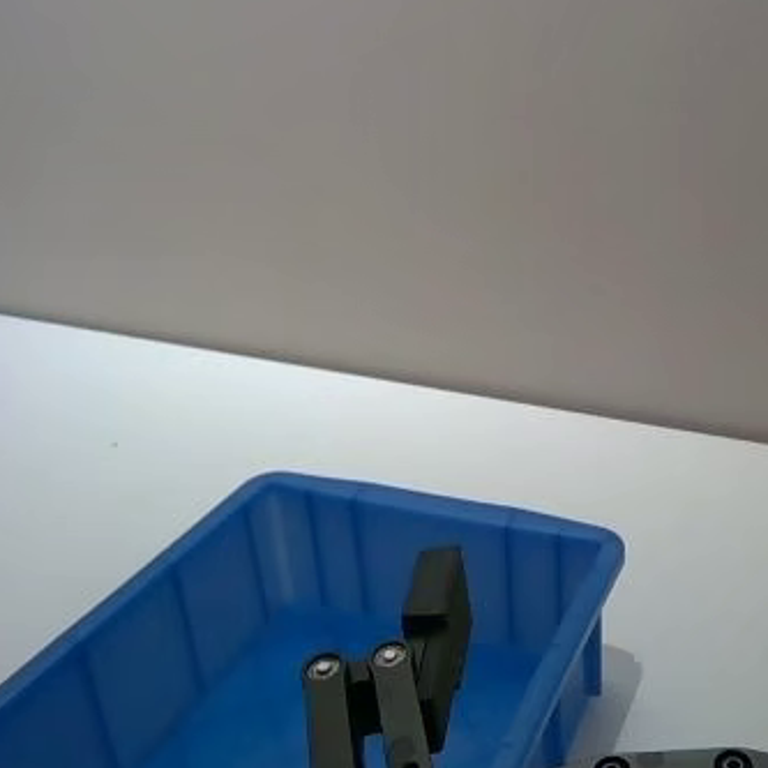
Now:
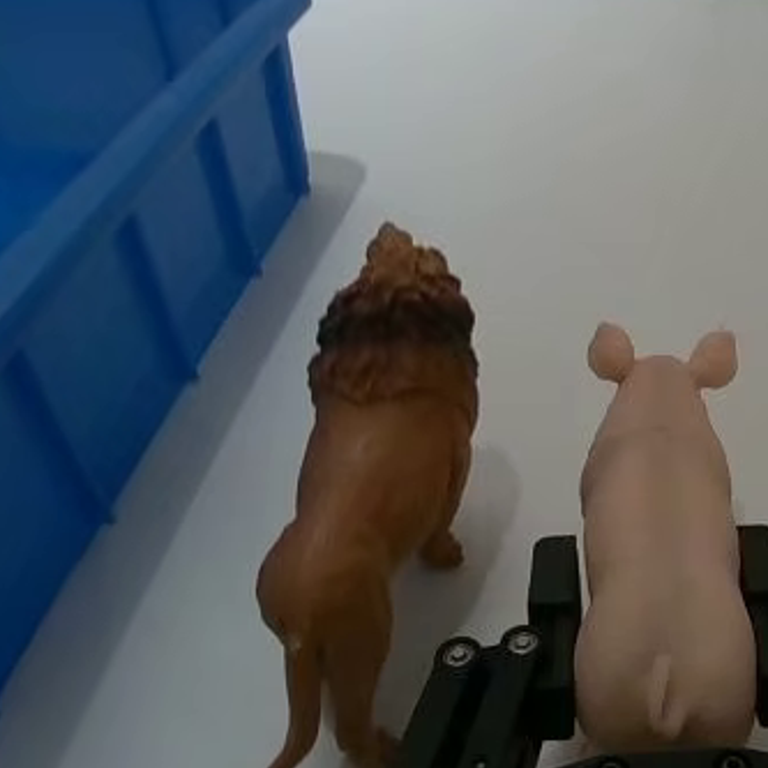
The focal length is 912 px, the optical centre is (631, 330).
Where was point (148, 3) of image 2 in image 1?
[505, 552]
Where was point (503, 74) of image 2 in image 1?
[749, 563]
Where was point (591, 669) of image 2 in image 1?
out of view
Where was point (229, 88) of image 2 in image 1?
[573, 656]
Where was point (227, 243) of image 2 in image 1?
[549, 761]
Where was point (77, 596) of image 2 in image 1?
out of view
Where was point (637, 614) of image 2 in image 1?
out of view
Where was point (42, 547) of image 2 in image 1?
out of view
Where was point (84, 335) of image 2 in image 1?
out of view
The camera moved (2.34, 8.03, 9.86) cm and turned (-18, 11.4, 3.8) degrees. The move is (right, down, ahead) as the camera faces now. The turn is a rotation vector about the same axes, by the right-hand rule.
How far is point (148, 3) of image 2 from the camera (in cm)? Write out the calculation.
Match in image 1: (505, 552)
Lens distortion: small
Without the rotation = (505, 552) rotated by (18, -11.4, -3.8) degrees = (323, 278)
Shift in y = 278 - 3 = 275 px
Pixels from centre = 278 - 330 = -52 px
Depth = (focal length * move down - pixels from centre * move ahead) / shift = (912 * 8.03 - (-52) * 9.86) / 275 = (7323.36 - (-512.72)) / 275 = 7836.08 / 275 = 28.5 cm
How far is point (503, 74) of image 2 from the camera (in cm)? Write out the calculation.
Match in image 1: (749, 563)
Lens distortion: small
Without the rotation = (749, 563) rotated by (18, -11.4, -3.8) degrees = (570, 268)
Shift in y = 268 - 74 = 194 px
Pixels from centre = 268 - 330 = -62 px
Depth = (focal length * move down - pixels from centre * move ahead) / shift = (912 * 8.03 - (-62) * 9.86) / 194 = (7323.36 - (-611.32)) / 194 = 7934.68 / 194 = 40.9 cm
